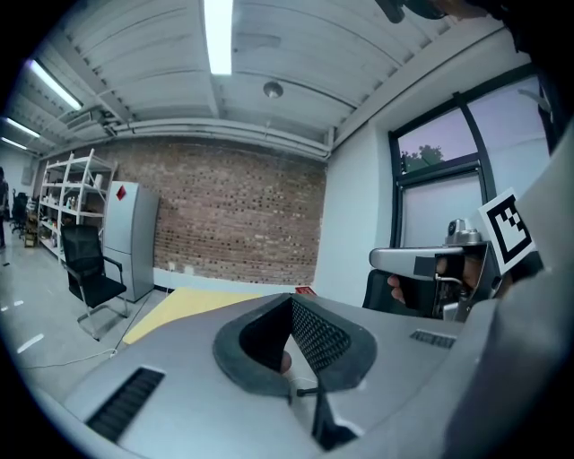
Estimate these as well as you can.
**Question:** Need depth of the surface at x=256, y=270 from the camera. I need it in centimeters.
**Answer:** 193.9 centimeters.

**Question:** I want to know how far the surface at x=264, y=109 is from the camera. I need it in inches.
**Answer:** 59.8 inches.

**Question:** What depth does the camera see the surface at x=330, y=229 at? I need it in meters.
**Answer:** 1.929 meters.

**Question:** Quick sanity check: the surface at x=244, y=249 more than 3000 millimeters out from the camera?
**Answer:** No.

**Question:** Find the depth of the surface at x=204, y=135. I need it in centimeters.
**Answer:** 163.5 centimeters.

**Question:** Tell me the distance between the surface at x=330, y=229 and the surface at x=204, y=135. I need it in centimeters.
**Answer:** 238.9 centimeters.

